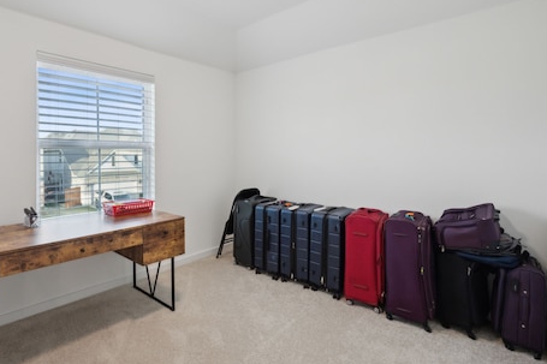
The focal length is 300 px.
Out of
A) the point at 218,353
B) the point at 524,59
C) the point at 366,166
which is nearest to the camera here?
the point at 218,353

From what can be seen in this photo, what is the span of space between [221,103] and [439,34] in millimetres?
2529

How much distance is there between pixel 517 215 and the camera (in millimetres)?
2613

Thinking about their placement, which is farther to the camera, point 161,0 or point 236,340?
point 161,0

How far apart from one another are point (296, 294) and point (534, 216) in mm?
2005

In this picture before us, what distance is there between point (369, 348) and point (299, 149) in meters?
2.20

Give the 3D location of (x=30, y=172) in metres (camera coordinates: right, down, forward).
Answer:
(-2.04, -0.08, 2.27)

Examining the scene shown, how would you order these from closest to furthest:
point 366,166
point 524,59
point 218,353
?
point 218,353
point 524,59
point 366,166

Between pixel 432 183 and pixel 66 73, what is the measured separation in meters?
3.53

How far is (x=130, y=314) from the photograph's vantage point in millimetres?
2465

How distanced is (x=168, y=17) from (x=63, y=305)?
9.59ft

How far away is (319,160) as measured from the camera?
360cm

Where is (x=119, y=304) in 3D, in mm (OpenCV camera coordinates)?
(-1400, 1096, 2603)

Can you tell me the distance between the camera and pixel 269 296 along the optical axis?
2.92 metres

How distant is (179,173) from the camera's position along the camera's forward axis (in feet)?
11.5

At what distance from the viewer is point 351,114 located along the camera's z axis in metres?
3.33

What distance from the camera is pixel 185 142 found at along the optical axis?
354cm

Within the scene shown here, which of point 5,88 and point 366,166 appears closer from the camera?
point 5,88

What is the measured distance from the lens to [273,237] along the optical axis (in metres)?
3.30

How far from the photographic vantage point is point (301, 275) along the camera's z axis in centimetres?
313

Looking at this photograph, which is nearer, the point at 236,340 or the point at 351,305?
the point at 236,340

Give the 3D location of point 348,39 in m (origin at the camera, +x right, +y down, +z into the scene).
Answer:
(0.77, -1.54, 3.21)

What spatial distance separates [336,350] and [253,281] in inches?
47.9
